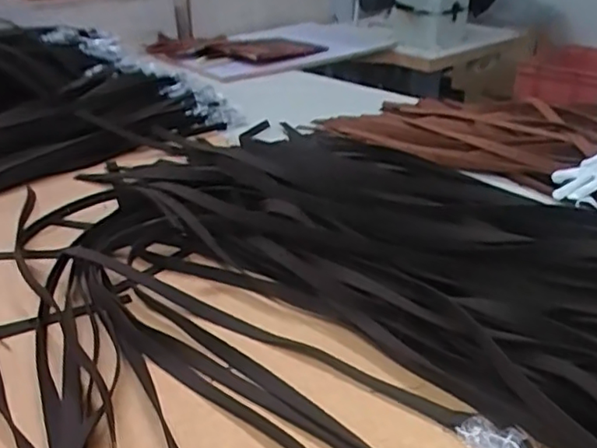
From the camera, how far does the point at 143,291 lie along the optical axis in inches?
25.35

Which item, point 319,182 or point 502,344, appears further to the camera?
point 319,182

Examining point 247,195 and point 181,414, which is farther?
point 247,195

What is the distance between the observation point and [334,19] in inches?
85.31

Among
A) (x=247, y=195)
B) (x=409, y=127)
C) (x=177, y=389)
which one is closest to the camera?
(x=177, y=389)

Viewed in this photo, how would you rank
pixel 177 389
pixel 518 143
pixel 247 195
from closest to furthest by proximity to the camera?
pixel 177 389
pixel 247 195
pixel 518 143

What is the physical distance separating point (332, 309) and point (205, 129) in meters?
0.639

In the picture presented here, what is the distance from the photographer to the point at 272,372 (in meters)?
0.532

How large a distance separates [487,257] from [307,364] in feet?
0.653

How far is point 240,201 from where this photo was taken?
2.424 ft

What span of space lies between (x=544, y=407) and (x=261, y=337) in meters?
0.265

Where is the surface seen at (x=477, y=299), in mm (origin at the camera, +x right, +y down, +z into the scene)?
(163, 69, 534)

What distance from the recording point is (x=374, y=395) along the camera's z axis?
502 mm

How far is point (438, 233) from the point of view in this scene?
586 millimetres

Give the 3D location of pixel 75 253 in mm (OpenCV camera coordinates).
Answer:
(-249, 33, 670)

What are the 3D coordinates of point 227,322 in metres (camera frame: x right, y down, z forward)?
(-0.073, 0.101, 0.606)

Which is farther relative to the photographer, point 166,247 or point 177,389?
point 166,247

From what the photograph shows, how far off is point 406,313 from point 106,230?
38.4cm

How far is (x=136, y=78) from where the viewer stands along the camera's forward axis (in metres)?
1.161

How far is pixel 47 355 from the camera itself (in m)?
0.563

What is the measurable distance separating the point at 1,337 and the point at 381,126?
0.713m

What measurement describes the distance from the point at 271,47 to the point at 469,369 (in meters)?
1.283

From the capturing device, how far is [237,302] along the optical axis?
0.634 metres
